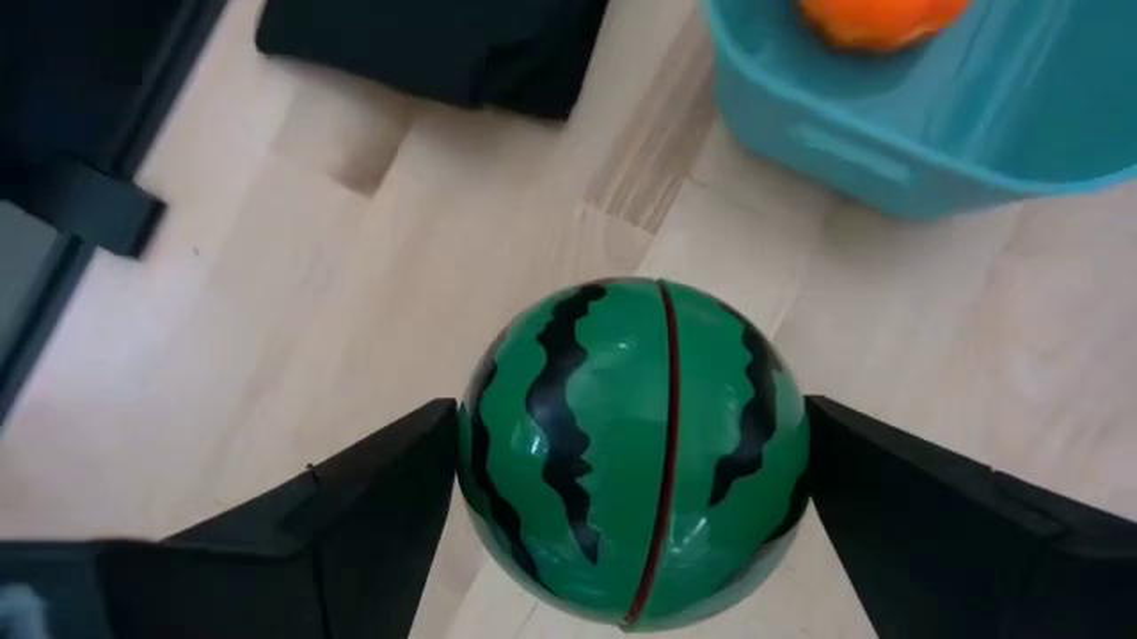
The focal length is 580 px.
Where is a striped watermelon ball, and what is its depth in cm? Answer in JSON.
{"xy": [633, 442], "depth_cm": 8.0}
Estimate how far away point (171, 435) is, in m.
0.21
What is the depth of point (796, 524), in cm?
9.0
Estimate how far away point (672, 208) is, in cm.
18.5
